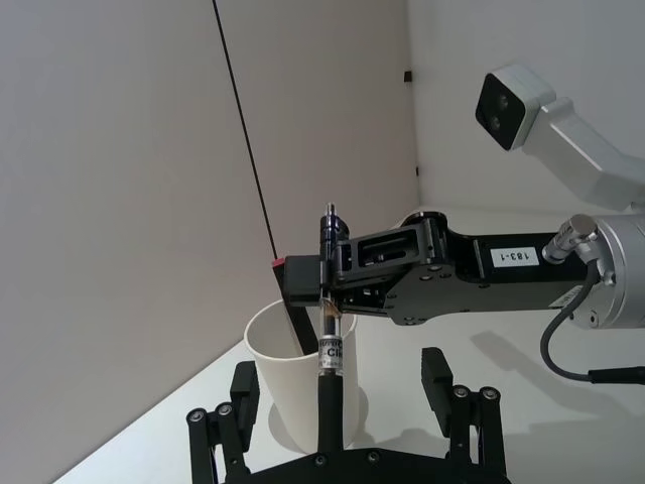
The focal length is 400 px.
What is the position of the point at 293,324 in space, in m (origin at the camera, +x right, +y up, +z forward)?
(-0.026, -0.075, 0.339)

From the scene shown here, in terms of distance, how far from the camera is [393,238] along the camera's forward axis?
0.183 metres

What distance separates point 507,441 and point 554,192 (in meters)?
0.514

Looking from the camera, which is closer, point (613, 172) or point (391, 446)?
point (613, 172)

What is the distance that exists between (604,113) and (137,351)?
28.33 inches

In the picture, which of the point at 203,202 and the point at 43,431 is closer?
the point at 43,431

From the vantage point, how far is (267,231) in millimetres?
524

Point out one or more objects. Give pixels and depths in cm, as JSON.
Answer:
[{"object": "pen holder", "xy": [302, 377], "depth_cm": 28.7}]

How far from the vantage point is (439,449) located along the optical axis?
0.317 metres

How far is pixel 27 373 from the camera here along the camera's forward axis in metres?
0.325

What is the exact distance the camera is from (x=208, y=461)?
136mm

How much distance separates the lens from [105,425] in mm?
378

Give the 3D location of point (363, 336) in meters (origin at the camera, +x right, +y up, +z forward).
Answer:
(0.047, -0.119, 0.474)

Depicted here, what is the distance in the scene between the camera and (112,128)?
1.184 ft

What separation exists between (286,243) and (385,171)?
0.281m

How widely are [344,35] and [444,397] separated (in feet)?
1.924

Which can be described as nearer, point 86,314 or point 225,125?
point 86,314

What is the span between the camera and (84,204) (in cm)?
34.7
